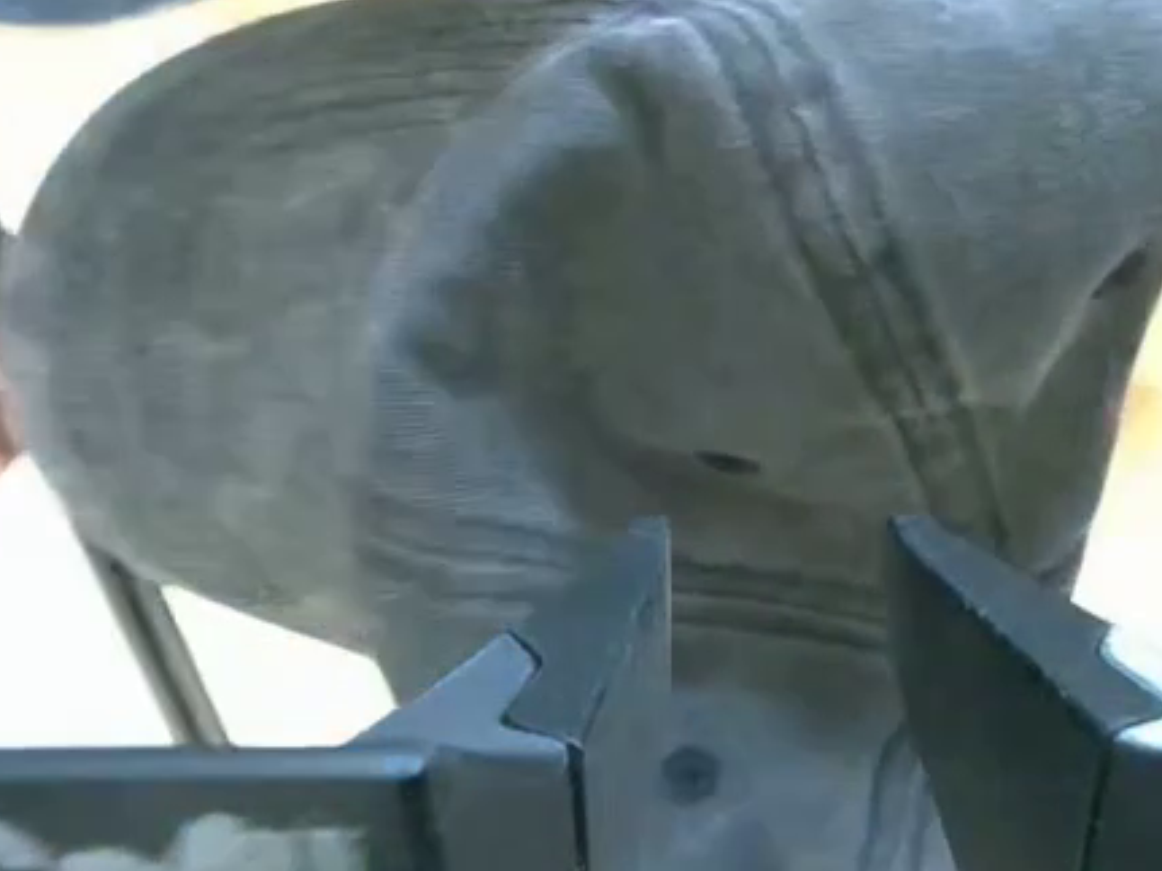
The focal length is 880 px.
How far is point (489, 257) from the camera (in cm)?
16.0
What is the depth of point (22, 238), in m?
0.19
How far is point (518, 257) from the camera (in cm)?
15.9
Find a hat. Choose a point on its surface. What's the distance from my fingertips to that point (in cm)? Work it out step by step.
Where the fingertips would meet: pixel (798, 568), depth ≈ 10.9 cm
Hat: pixel (532, 257), depth ≈ 15.9 cm
Ahead = object depth - fingertip depth = 15.9 - 10.9 = 5.0 cm
Right of the fingertips ≈ -4.3 cm
Down from the fingertips ≈ -4.8 cm
Total distance = √(ahead² + right² + down²) = √(5.0² + (-4.3)² + (-4.8)²) = 8.2 cm
